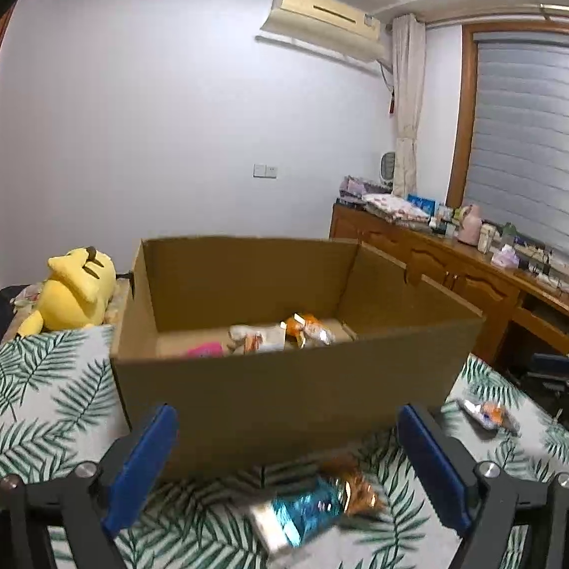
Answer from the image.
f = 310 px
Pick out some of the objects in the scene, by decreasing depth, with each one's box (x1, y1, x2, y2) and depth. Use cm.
wooden cabinet: [408, 243, 452, 287], 155.1 cm
pink thermos: [457, 204, 483, 247], 150.1 cm
wooden cabinet: [448, 260, 519, 363], 119.1 cm
yellow plush toy: [17, 247, 116, 336], 70.3 cm
brown snack packet: [281, 313, 334, 348], 39.9 cm
cardboard box: [111, 237, 483, 479], 20.7 cm
brown snack packet: [319, 456, 385, 516], 19.6 cm

